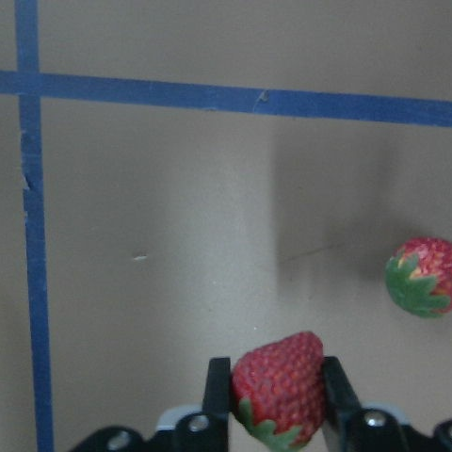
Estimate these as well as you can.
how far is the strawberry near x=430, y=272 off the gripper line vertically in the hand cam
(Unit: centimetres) up by 4.1 cm
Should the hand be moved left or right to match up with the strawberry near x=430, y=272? right
